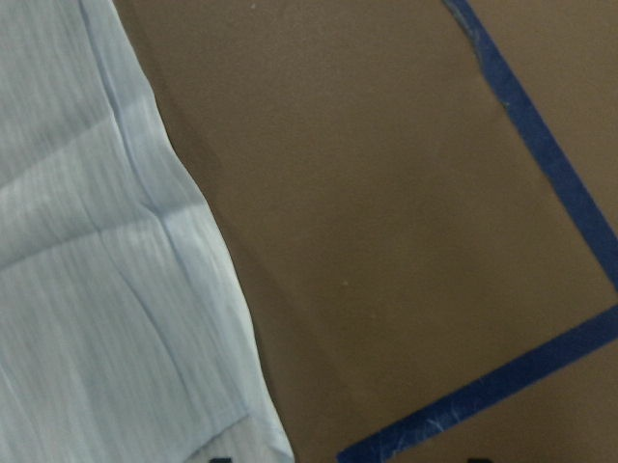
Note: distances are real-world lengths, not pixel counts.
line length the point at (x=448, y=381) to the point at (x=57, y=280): 0.149 m
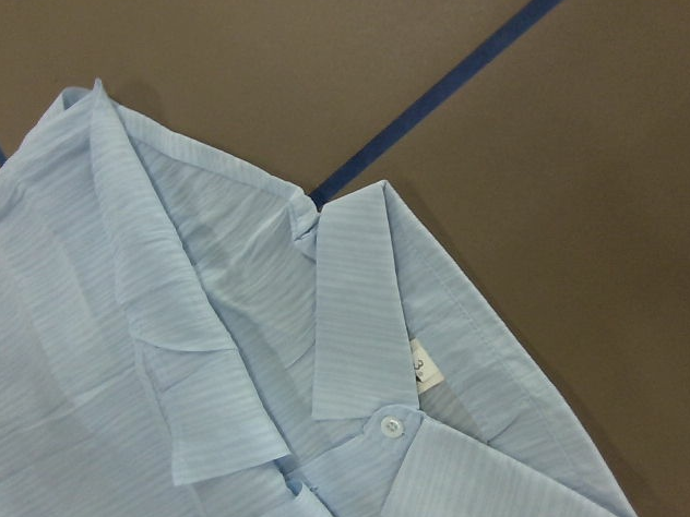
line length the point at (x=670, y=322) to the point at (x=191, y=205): 0.259 m
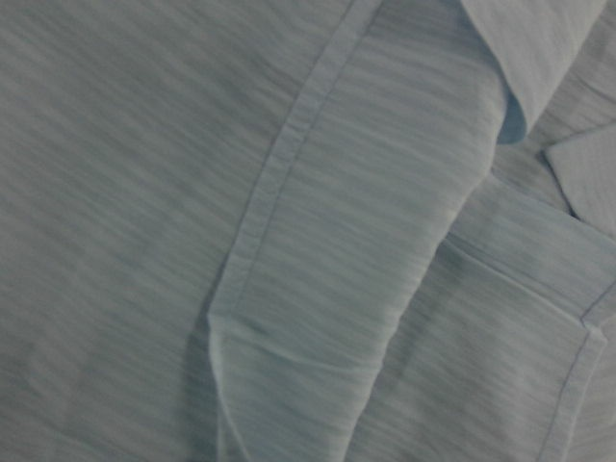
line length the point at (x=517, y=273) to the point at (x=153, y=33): 0.148 m
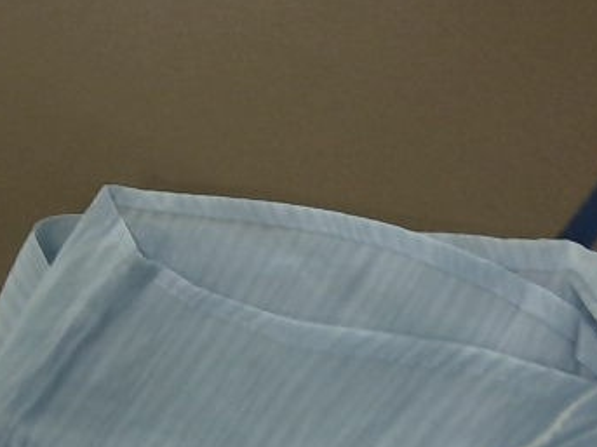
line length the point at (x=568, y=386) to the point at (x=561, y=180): 0.063 m
